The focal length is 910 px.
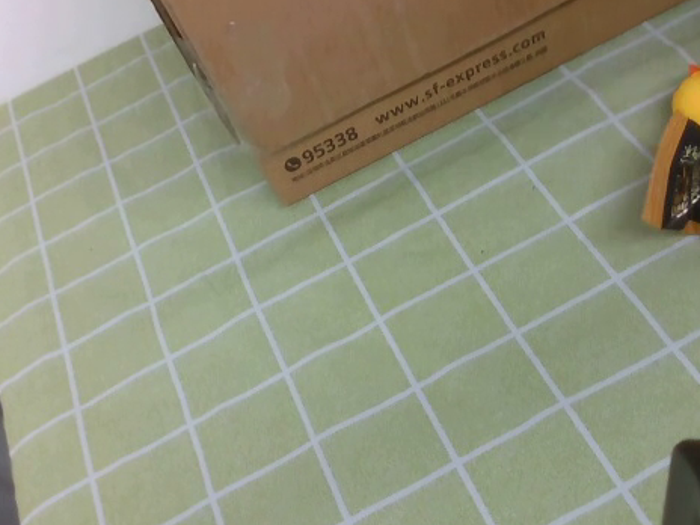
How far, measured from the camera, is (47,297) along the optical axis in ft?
1.632

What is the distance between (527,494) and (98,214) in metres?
0.302

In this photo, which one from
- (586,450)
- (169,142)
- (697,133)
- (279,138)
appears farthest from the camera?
(169,142)

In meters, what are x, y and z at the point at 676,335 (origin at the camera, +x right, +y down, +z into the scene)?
(0.132, 0.030, 0.365)

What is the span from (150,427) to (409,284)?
0.448 feet

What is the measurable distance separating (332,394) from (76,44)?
341 millimetres

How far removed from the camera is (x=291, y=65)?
1.350 ft

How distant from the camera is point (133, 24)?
0.619 metres

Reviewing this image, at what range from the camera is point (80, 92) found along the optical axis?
607mm

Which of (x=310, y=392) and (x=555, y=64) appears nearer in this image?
(x=310, y=392)

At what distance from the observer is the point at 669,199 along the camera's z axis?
1.262 feet

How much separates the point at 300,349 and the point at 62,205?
0.663ft

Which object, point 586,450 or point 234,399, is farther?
point 234,399

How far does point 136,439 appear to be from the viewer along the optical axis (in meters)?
0.420

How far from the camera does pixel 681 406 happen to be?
346mm

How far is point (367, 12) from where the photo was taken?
1.330 ft

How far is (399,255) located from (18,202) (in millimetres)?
254

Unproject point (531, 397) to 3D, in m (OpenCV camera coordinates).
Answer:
(0.074, 0.055, 0.369)

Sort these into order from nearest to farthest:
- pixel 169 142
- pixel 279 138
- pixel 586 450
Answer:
pixel 586 450
pixel 279 138
pixel 169 142

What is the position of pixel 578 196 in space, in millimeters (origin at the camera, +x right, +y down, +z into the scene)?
(107, -31, 425)

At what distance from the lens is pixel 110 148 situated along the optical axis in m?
0.561

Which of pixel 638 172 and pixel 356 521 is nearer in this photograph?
pixel 356 521

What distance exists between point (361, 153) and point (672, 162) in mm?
156
